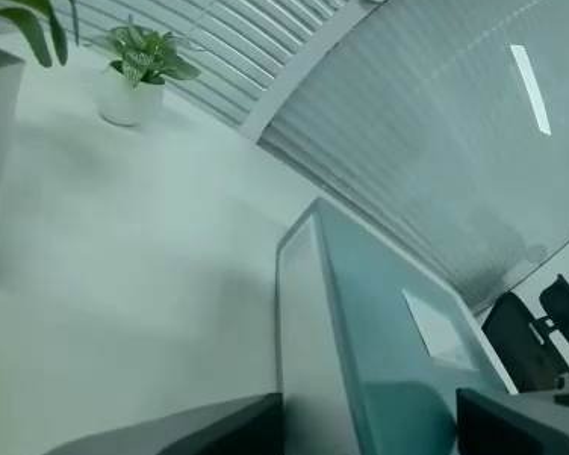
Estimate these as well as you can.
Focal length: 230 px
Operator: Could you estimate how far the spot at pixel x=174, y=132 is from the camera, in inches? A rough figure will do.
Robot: 10 inches.
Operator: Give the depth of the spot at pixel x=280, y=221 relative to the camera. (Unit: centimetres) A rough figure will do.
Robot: 24 centimetres.
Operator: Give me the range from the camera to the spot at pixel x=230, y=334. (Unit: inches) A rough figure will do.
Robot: 5 inches.
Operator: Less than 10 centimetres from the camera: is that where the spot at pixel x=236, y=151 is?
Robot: No.
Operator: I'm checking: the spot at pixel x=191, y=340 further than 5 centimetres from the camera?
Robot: Yes.
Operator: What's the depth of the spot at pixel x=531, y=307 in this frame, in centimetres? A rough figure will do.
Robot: 51 centimetres.
